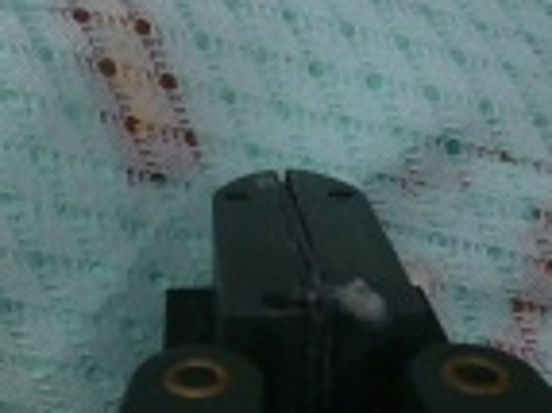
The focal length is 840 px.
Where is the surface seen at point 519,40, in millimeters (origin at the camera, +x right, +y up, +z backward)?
(41, 28, -145)

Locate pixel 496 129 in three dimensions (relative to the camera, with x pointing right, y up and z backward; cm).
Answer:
(3.5, 1.3, -13.7)

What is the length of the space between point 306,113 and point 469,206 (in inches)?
1.15

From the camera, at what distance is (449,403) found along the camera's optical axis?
0.07m

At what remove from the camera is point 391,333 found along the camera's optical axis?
79 millimetres

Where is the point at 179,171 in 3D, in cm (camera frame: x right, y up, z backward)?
(-1.4, 0.5, -11.9)

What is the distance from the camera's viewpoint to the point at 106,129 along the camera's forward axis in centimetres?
12.6

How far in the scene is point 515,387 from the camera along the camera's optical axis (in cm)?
7.1

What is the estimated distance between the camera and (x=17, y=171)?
12.7cm

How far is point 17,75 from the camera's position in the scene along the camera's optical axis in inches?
5.14

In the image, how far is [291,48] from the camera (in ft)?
0.46

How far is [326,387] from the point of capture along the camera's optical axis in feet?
0.26

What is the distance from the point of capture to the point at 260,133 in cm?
12.5

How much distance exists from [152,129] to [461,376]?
0.07m

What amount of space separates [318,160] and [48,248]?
0.135ft

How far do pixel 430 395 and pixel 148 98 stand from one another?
7.8 cm
